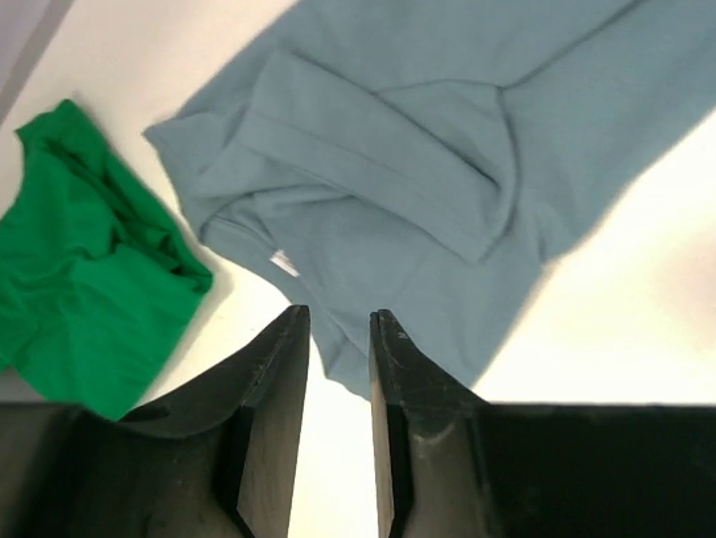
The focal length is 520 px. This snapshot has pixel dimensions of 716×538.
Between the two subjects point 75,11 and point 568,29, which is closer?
point 568,29

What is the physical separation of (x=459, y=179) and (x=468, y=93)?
2.28 inches

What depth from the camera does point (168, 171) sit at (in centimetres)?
41.3

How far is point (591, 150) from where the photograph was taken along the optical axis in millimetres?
320

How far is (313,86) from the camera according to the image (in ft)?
1.130

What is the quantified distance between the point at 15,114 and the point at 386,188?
36.2 cm

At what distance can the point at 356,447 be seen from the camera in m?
0.405

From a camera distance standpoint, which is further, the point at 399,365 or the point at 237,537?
the point at 399,365

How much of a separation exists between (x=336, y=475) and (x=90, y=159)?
0.327 m

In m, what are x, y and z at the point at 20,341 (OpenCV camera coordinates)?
(-0.284, 0.061, 0.430)

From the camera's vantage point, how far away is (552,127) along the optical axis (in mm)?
325

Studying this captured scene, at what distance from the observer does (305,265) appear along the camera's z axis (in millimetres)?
381

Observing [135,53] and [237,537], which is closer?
[237,537]

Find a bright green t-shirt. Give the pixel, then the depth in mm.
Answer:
[71,267], 407 mm

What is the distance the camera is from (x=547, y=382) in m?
0.354

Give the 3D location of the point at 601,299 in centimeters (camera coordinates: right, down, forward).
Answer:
(15.9, 2.0, 33.6)

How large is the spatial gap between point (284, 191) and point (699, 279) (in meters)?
0.278

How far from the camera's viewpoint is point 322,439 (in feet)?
1.355
